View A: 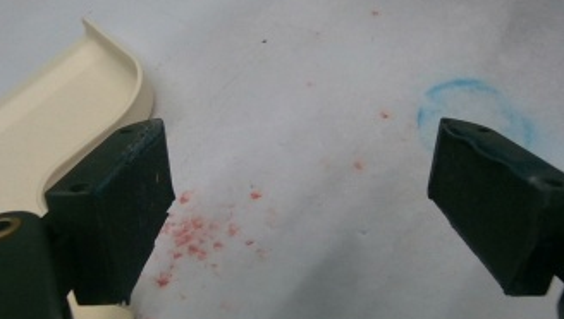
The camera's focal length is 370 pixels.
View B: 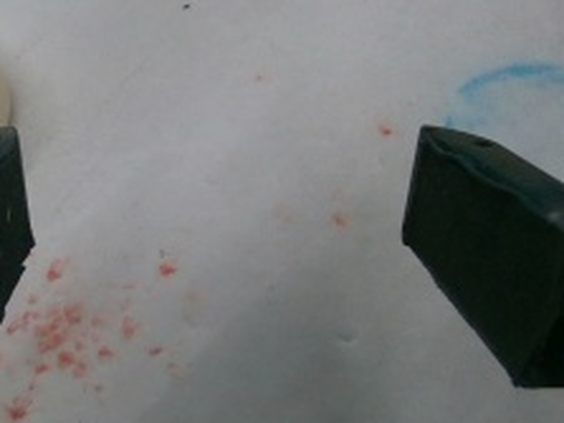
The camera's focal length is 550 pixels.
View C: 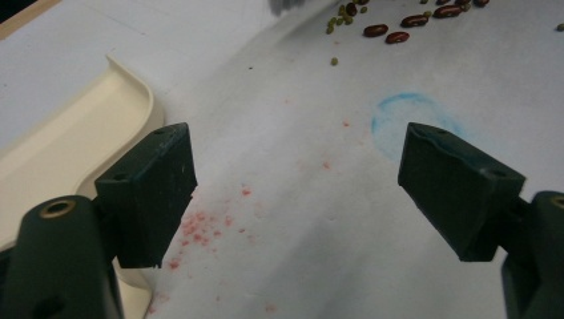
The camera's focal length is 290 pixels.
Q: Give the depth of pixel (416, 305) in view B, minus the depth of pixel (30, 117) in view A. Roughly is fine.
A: -8 centimetres
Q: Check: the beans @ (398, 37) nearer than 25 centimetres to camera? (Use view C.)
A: yes
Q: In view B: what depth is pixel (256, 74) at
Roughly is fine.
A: ~17 centimetres
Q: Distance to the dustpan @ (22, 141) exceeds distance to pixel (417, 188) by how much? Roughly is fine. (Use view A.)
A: ~5 centimetres
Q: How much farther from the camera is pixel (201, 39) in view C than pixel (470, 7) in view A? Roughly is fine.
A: 4 centimetres
